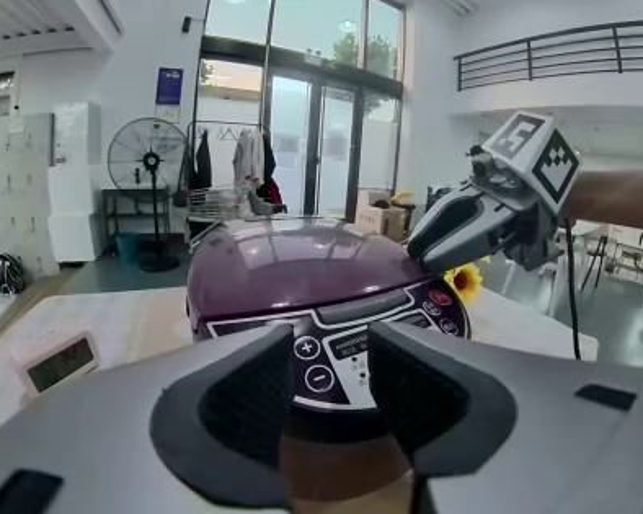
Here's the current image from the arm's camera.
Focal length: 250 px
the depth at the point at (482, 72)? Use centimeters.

Approximately 346.5 cm.

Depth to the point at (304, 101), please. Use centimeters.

Approximately 326.7 cm.

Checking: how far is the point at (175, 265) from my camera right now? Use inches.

Approximately 93.2 in.

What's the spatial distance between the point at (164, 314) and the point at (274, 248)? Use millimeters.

Approximately 435 mm.

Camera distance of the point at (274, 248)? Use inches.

Approximately 8.4 in.

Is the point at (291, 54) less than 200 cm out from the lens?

Nope.

